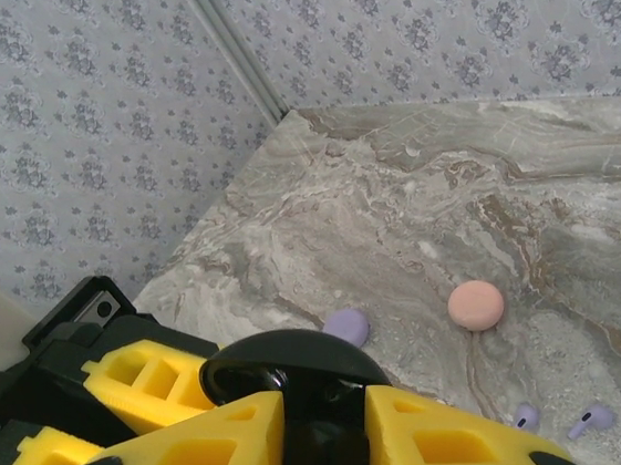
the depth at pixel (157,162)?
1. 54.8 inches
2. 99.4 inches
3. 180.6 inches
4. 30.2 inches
4
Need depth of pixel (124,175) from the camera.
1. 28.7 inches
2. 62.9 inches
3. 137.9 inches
1
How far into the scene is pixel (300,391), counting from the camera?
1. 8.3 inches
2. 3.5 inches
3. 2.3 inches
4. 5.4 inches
2
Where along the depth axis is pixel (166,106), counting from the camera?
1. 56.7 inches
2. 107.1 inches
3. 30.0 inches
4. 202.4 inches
3
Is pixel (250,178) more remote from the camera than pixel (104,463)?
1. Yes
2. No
1
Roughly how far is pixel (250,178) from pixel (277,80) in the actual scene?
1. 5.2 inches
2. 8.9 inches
2
